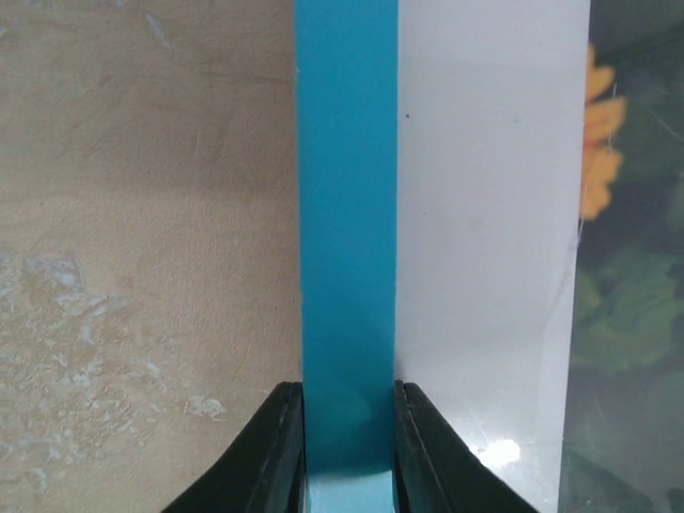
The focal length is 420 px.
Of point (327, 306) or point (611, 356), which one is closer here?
point (327, 306)

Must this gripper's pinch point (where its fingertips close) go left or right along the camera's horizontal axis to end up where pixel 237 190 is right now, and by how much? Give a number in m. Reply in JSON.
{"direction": "left", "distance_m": 0.042}

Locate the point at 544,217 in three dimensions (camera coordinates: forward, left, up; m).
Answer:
(0.167, -0.081, 0.016)

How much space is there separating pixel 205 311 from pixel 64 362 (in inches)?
2.52

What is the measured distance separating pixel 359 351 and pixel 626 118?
0.494 feet

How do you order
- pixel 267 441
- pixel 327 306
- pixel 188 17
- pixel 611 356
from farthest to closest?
pixel 611 356
pixel 188 17
pixel 327 306
pixel 267 441

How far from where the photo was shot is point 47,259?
164 millimetres

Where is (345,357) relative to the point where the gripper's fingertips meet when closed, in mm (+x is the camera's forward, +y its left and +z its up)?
(-7, 1, 13)

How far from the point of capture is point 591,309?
0.573ft

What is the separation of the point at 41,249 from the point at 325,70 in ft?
0.48

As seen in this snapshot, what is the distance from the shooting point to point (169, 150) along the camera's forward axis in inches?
6.23

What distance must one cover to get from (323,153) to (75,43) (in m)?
0.13

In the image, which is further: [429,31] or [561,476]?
[561,476]

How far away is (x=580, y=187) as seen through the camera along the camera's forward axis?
16.6cm

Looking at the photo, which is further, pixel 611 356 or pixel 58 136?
pixel 611 356

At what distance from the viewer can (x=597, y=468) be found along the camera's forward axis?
18.6 cm

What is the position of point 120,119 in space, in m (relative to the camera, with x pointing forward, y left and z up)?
(0.156, 0.084, 0.052)

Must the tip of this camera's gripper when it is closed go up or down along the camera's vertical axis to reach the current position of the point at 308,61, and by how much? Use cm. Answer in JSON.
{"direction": "up", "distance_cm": 7.1}

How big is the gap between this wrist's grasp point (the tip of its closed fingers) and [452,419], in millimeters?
100

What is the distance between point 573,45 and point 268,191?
0.421ft

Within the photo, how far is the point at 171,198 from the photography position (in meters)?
0.16

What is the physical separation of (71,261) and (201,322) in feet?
0.19

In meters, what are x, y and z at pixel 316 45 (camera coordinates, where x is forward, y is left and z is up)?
(0.078, 0.005, 0.040)

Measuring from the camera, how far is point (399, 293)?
0.549ft

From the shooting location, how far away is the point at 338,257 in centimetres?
8.5

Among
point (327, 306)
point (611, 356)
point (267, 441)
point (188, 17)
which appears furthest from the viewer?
point (611, 356)

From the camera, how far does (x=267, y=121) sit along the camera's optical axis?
157mm
